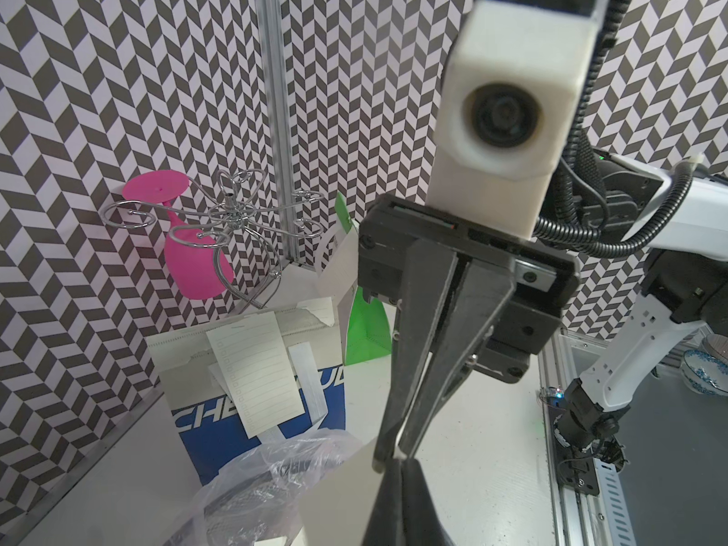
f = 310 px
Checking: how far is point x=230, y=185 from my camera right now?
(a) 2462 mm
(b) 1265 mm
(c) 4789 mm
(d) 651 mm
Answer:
d
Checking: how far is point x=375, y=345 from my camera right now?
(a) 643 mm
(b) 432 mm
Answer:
a
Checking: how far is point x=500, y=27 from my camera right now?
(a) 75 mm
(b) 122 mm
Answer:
a
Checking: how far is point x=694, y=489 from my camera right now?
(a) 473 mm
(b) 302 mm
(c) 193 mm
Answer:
a
